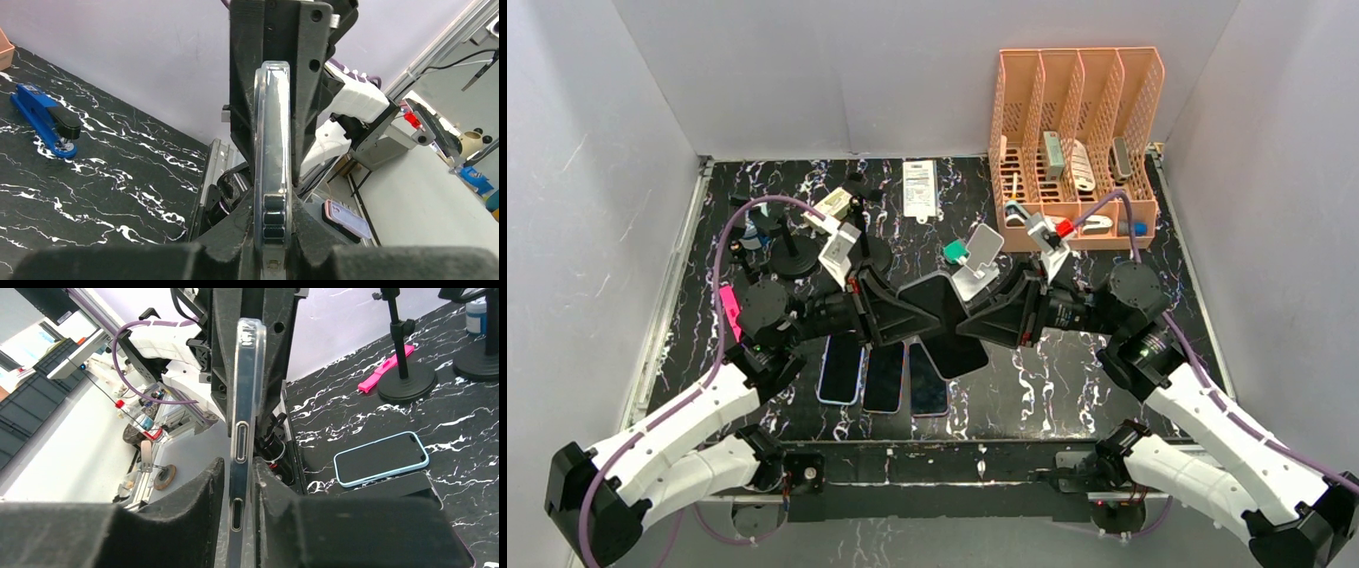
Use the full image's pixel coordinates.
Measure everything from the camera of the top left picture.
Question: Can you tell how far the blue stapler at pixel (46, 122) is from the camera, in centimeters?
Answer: 48.1 cm

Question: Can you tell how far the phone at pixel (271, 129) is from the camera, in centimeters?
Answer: 9.5 cm

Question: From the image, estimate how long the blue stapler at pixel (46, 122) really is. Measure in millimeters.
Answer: 140 mm

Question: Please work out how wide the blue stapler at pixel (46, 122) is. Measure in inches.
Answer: 2.5 in

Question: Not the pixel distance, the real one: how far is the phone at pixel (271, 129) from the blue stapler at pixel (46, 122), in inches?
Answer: 21.6 in

